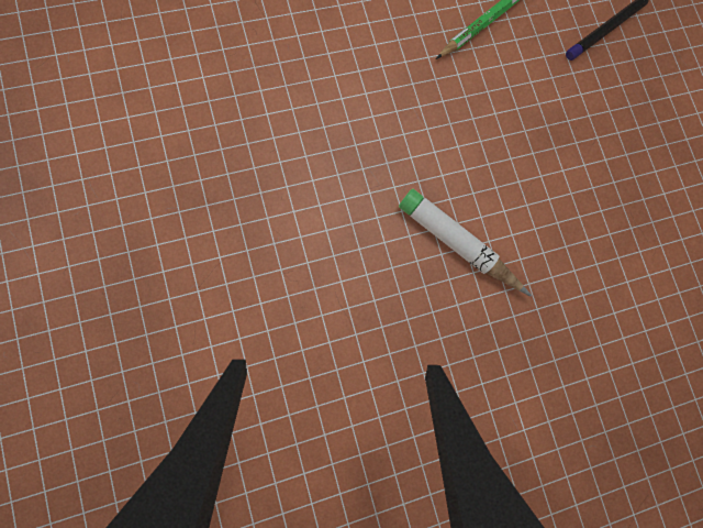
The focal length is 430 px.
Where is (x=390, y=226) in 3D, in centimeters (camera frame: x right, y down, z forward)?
(2.3, -2.2, 25.2)

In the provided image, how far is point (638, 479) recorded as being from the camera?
0.243 meters

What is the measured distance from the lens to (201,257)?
237 mm

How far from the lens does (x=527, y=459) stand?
0.783ft

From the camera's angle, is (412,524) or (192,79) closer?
(412,524)

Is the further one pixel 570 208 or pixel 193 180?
pixel 570 208

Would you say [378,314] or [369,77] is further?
[369,77]

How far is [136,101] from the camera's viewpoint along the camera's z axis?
0.811ft

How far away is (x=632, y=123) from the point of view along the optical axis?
0.919 ft

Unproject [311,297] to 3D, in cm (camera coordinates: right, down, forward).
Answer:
(-2.2, 1.9, 24.0)

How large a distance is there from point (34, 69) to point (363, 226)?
0.207 m

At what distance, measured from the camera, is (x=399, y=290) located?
24.6 centimetres

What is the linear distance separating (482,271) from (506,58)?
0.143 meters

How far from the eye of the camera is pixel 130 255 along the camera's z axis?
0.765ft

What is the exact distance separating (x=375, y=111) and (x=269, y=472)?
0.213 m

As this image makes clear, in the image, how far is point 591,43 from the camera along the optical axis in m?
0.280

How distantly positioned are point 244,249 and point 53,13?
179 mm
